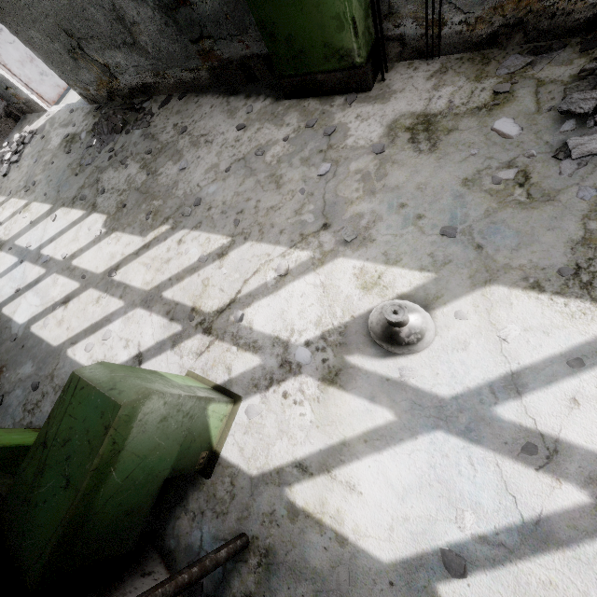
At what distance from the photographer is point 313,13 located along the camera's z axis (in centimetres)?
349

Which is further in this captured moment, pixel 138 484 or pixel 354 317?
pixel 354 317

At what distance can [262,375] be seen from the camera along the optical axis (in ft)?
10.6

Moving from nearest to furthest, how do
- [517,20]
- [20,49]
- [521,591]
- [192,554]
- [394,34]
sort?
1. [521,591]
2. [192,554]
3. [517,20]
4. [394,34]
5. [20,49]

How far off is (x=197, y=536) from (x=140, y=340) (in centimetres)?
243

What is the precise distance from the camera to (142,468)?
235 centimetres

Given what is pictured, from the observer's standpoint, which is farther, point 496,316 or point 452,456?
point 496,316

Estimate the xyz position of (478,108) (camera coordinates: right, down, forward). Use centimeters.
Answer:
(203, -213, 335)

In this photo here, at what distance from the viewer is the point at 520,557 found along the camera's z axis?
2.01 meters

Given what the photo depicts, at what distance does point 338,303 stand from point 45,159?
361 inches

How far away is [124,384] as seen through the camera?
2320 millimetres

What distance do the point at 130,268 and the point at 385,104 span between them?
443 cm

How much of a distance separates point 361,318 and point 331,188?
176cm

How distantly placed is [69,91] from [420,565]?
44.3 feet

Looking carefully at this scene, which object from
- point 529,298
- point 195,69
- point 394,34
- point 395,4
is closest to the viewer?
point 529,298

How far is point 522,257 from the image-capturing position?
265 centimetres

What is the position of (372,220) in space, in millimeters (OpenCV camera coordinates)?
(838, -880, 3373)

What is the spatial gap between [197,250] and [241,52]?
3.37m

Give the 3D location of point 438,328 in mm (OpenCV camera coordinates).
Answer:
(1275, 275, 2711)

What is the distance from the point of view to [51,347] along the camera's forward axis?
15.8 feet

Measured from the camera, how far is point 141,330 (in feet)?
13.7

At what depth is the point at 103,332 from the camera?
4473mm

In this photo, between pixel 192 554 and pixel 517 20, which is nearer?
pixel 192 554
